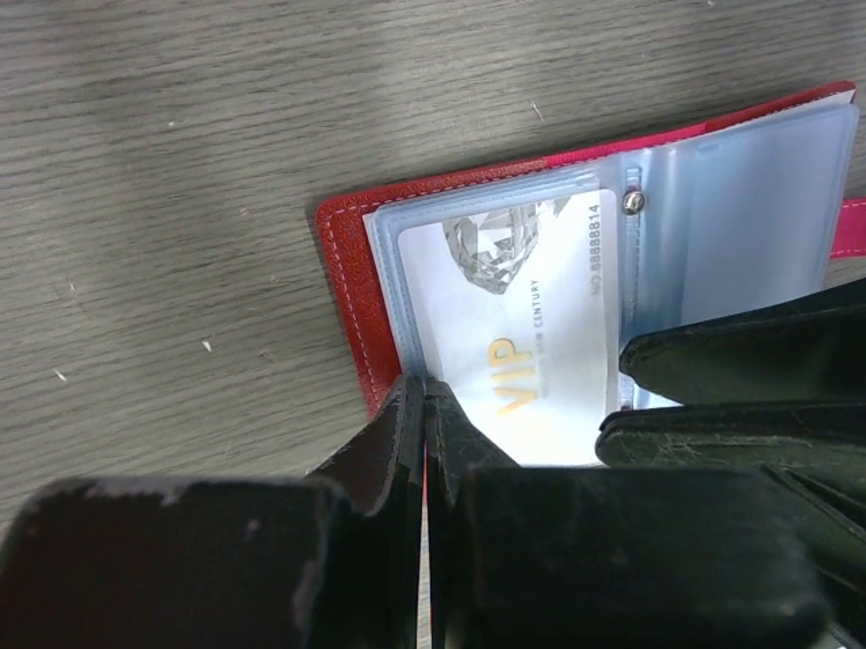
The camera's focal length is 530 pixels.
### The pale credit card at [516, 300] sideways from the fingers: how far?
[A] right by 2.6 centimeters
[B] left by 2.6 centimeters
A

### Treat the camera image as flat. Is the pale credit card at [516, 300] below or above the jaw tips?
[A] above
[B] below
A

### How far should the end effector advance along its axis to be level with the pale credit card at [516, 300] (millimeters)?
17 millimeters

